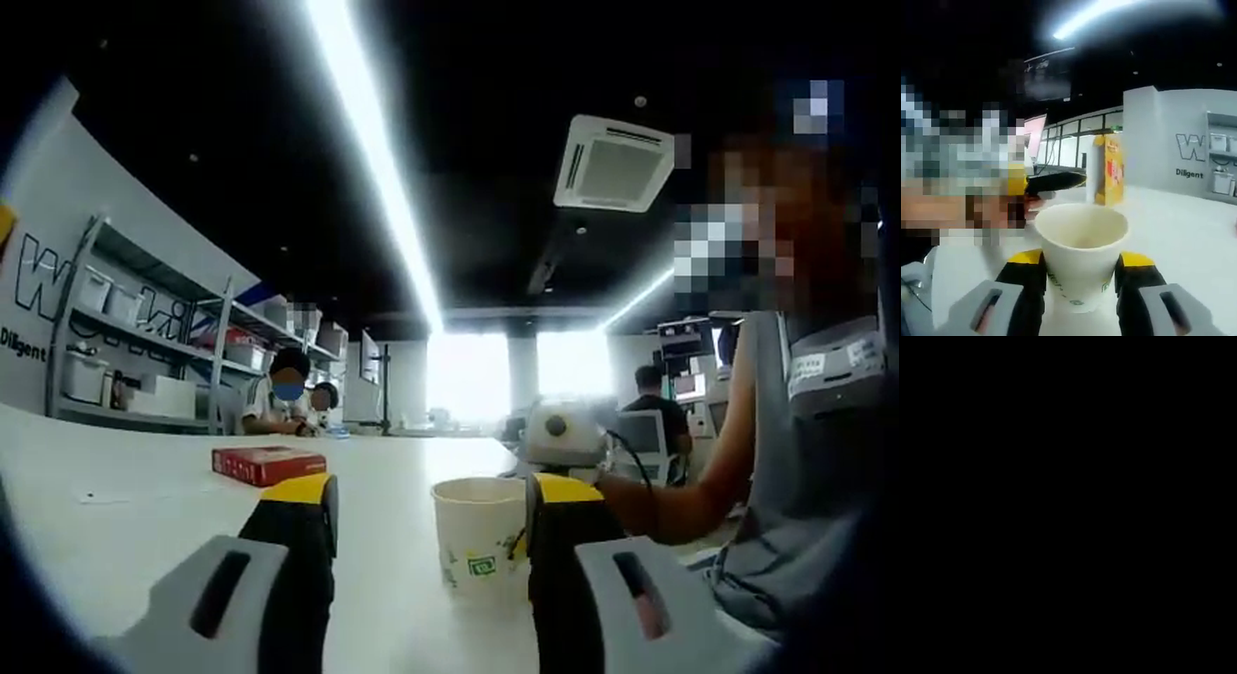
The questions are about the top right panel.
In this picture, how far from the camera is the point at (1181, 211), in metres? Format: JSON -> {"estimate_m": 0.385}
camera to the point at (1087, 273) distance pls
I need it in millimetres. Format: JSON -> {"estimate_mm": 67}
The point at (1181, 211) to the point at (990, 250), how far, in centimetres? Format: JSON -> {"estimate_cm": 55.5}
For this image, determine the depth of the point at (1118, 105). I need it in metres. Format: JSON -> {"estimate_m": 3.265}
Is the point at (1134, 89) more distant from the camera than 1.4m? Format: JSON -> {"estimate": true}
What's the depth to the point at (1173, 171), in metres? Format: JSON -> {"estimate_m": 2.055}
